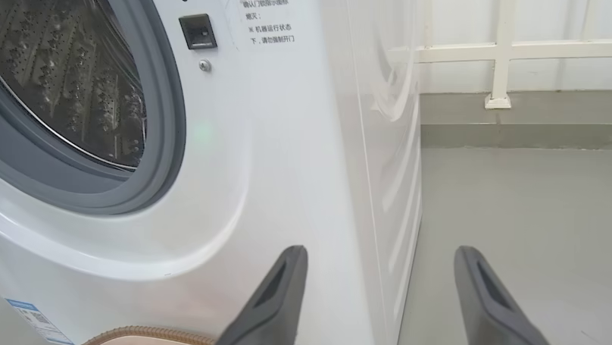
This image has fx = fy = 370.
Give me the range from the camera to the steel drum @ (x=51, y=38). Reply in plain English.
It's roughly 59.6 cm from the lens.
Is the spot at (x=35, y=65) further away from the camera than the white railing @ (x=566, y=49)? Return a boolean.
false
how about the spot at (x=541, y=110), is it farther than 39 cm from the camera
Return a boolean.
true
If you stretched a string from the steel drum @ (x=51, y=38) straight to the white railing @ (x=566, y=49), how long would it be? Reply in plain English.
About 107.0 cm.
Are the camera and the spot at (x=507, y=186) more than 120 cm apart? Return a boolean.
false
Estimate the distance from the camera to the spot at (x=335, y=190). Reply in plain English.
Its depth is about 28.2 cm.
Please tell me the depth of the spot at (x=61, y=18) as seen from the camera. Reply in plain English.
I'd say 61.6 cm.
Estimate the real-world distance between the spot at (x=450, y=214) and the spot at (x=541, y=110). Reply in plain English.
It comes to 49.0 cm.
